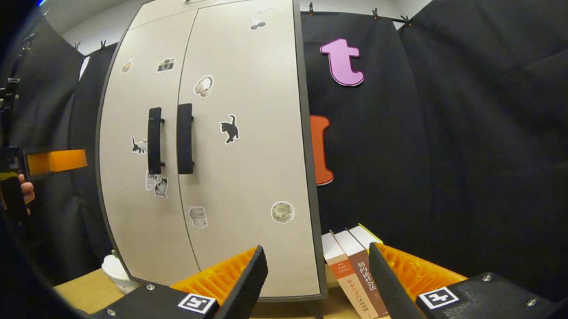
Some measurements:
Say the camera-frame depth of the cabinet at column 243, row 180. 15.6 inches
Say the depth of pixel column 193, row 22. 16.7 inches
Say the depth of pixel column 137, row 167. 16.0 inches
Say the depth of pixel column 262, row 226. 15.6 inches
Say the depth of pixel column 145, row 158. 16.1 inches
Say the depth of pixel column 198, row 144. 15.7 inches
